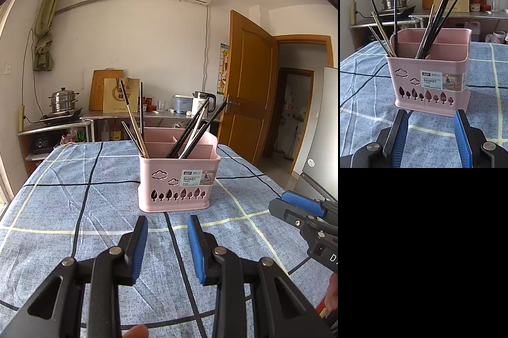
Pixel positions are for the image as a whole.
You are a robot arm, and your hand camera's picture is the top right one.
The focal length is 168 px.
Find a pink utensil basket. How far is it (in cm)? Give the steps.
Position in the image: (431, 81)
Edge pixels: (389, 71), (468, 72)
Apparent size = sqrt((468 - 389)**2 + (72 - 71)**2) = 79 px
True size ~ 14.1 cm
Depth = focal length * true size / apparent size = 168 * 14.1 / 79 = 30.0 cm
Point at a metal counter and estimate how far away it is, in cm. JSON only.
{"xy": [485, 15], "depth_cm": 118.3}
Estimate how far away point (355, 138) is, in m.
0.26
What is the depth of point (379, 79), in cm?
43.7
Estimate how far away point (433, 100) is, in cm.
30.4
